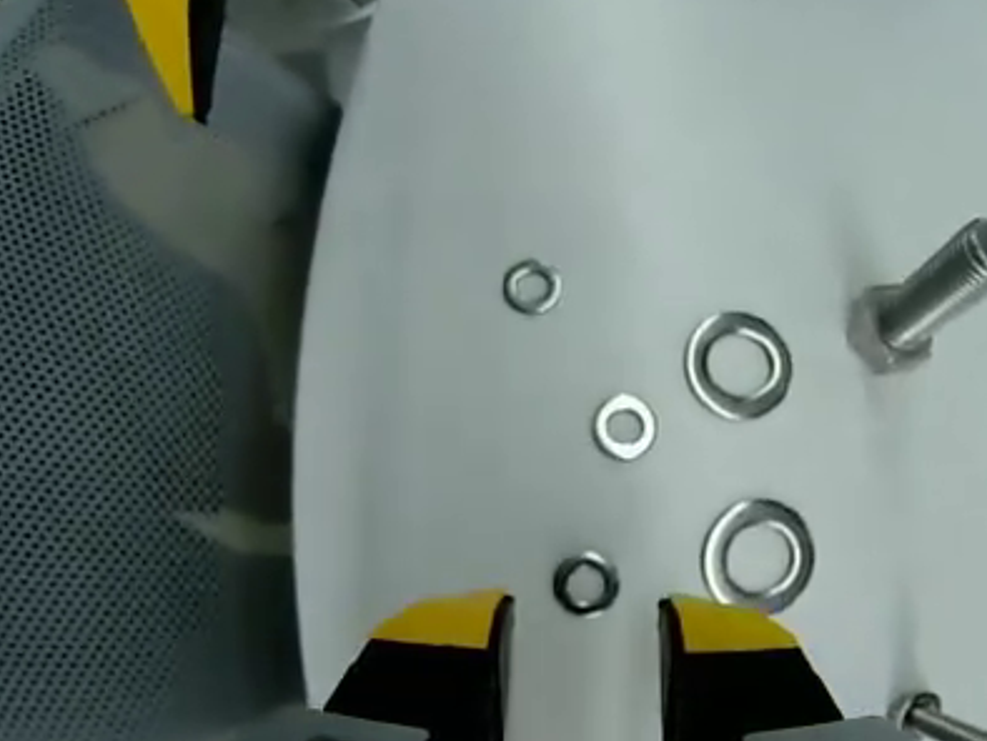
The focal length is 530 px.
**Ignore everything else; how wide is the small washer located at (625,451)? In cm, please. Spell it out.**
Two centimetres.

